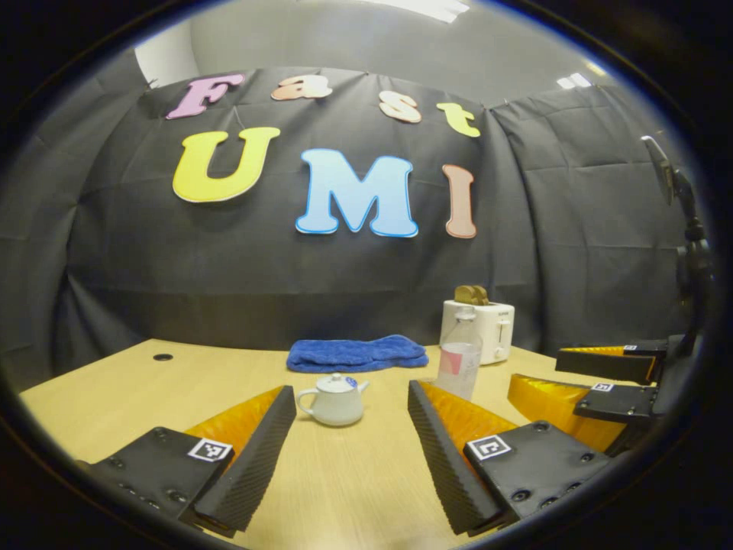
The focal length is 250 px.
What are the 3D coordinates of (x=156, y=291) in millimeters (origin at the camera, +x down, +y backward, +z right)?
(52, -539, -635)

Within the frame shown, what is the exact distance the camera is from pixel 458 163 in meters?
0.828

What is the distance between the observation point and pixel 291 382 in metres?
0.443

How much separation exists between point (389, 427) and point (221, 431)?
31.0cm

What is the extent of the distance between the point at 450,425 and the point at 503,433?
0.029 m

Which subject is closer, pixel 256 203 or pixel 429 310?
pixel 256 203

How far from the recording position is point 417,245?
0.759 m

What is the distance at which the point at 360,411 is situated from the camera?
31.8cm

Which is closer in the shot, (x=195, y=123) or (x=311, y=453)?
(x=311, y=453)

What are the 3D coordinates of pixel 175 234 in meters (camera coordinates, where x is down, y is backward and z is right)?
(-0.145, -0.557, -0.565)

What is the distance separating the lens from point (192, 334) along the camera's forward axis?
57.4 centimetres

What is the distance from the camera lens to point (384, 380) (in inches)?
19.00

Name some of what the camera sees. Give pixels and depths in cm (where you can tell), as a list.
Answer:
- folded blue towel (356,354): 58.1 cm
- small white teapot (334,402): 30.2 cm
- clear water bottle (458,363)
- wooden table (334,490)
- white toaster (482,330)

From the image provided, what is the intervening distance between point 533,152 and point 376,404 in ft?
3.940

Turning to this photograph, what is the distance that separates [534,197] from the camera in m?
0.773

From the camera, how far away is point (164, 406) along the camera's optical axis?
9.32 inches

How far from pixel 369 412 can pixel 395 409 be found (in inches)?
1.81
